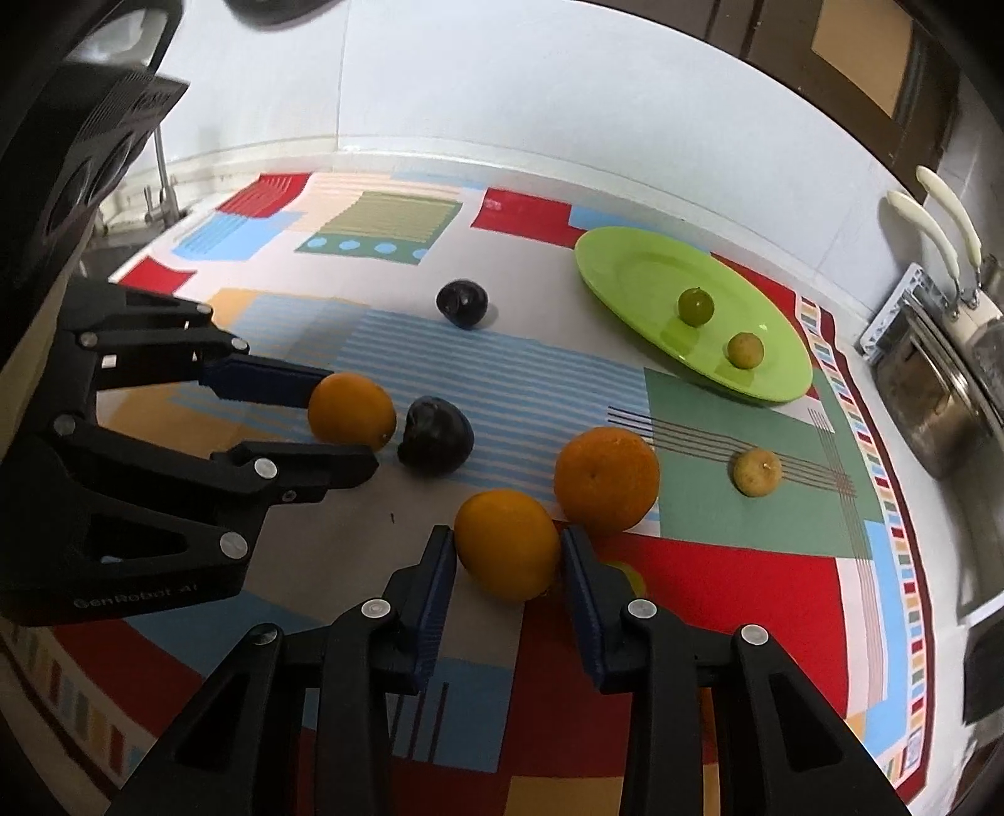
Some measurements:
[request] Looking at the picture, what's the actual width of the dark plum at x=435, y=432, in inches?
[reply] About 1.0 in.
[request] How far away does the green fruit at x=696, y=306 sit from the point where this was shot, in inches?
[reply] 9.6 in, roughly.
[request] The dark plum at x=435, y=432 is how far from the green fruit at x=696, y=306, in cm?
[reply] Somewhere around 21.2 cm.
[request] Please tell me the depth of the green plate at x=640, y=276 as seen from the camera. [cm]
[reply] 28.6 cm, roughly.
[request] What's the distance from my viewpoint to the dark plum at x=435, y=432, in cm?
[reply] The depth is 13.8 cm.
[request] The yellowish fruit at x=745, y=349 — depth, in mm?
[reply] 220 mm from the camera.
